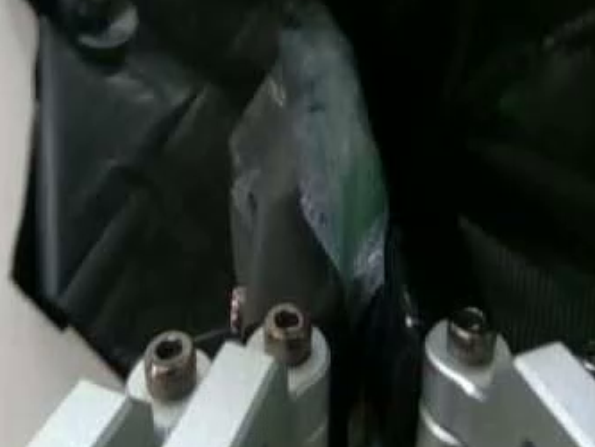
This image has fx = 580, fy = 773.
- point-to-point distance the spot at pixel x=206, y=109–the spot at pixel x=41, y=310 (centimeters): 16.6
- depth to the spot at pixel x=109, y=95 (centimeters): 43.9
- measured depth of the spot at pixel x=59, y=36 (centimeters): 43.7
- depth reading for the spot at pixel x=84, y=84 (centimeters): 43.4
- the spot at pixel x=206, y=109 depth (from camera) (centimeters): 46.4
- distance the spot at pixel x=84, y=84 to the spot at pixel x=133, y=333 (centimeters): 14.6
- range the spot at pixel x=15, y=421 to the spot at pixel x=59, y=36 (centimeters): 21.2
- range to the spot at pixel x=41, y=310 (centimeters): 40.6
